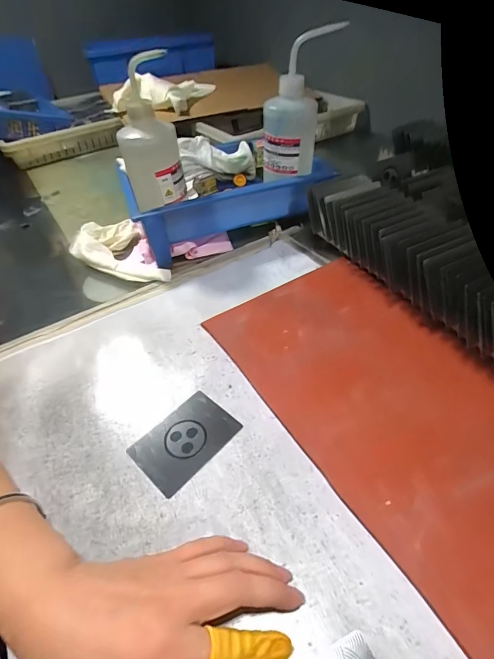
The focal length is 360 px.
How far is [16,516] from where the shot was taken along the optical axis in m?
0.24

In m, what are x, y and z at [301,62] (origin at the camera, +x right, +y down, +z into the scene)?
(0.069, -0.338, 0.458)

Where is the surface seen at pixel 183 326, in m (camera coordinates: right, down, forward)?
(-0.076, -0.003, 0.431)

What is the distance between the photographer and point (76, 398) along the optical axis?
1.201 ft

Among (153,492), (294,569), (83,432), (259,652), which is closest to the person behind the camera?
(259,652)

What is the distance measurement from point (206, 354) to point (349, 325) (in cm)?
16.2

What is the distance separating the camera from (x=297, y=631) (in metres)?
0.22

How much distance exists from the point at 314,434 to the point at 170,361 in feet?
0.57

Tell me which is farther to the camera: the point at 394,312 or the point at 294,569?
the point at 394,312

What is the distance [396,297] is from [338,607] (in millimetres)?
318

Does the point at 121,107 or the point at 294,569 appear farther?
the point at 121,107

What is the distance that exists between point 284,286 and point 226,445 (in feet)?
0.75

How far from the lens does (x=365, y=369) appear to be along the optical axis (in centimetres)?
35.7

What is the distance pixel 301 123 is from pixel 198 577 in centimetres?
56.3

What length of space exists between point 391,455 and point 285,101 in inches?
18.07

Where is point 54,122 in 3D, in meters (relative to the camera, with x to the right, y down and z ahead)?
(-0.544, -0.586, 1.023)

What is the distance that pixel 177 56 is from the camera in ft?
3.41

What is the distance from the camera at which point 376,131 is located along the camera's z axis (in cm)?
101.3

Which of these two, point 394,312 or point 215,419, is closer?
point 215,419

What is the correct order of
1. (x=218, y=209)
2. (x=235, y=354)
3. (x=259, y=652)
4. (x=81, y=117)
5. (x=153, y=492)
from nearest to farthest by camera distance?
(x=259, y=652) < (x=153, y=492) < (x=235, y=354) < (x=218, y=209) < (x=81, y=117)

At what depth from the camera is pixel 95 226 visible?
0.58m

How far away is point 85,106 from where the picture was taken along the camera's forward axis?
1156 millimetres

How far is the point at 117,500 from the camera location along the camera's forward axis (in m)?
0.29
